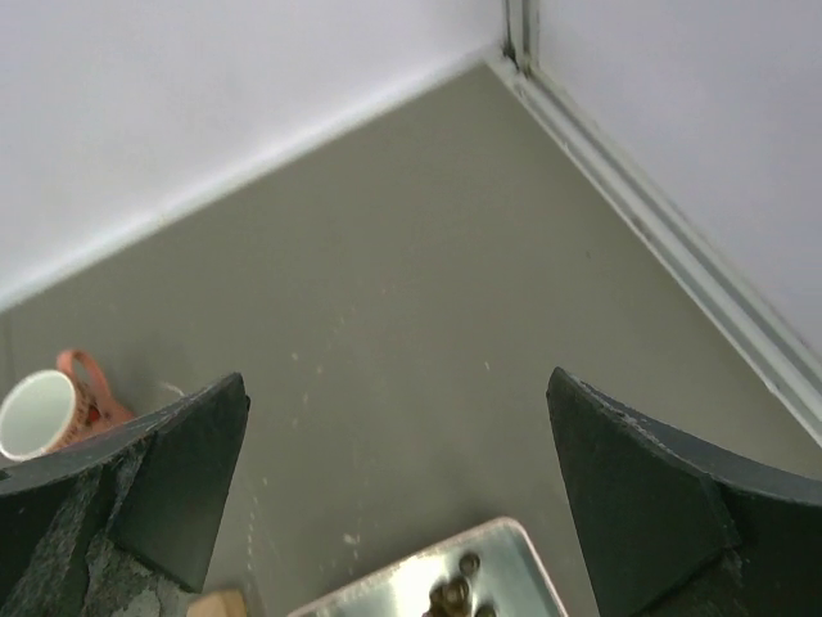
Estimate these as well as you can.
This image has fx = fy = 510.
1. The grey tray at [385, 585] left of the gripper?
yes
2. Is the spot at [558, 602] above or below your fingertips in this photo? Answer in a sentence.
In the photo, the spot at [558, 602] is below the fingertips.
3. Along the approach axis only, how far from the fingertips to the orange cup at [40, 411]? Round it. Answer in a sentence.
Counting only the direction the gripper points, the orange cup at [40, 411] is ahead of the jaw tips by 12 cm.
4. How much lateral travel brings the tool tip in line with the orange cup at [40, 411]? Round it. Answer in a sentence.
Lining my fingers up with the orange cup at [40, 411] takes a sideways move of 30 cm to the left.
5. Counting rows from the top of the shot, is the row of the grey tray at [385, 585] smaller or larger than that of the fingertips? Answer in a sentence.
The row number is larger for the grey tray at [385, 585].
